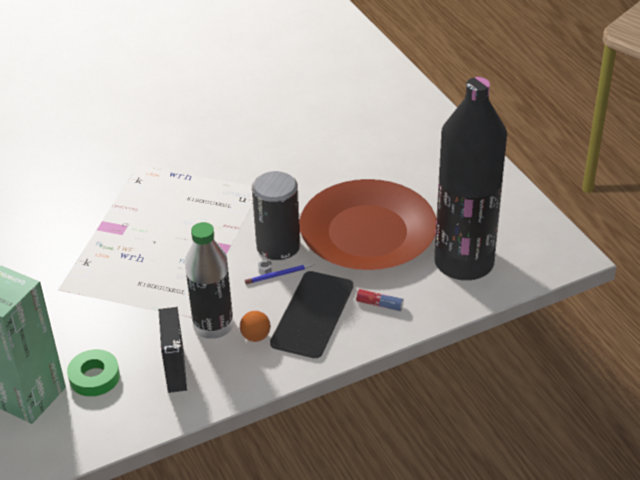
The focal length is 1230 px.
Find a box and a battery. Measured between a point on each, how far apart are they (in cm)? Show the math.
Box: pixel (172, 349), depth: about 156.5 cm
Battery: pixel (379, 300), depth: about 171.7 cm
Offset in the image plane: about 27.6 cm
Depth offset = 171.7 - 156.5 = 15.2 cm
Distance = sqrt(offset in the image plane^2 + depth offset^2) = sqrt(27.6^2 + 15.2^2) = 31.5 cm
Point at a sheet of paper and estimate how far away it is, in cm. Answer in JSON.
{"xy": [155, 238], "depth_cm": 184.6}
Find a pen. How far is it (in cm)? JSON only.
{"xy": [277, 273], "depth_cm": 177.4}
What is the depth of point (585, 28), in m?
3.66
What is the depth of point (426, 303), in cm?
173.2
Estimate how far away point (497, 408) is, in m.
2.58
